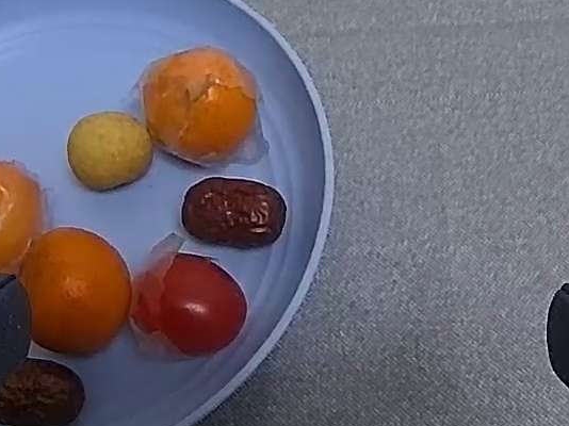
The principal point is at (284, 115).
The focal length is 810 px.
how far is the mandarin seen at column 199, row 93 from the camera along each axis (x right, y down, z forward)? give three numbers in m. (-0.028, 0.000, 0.253)
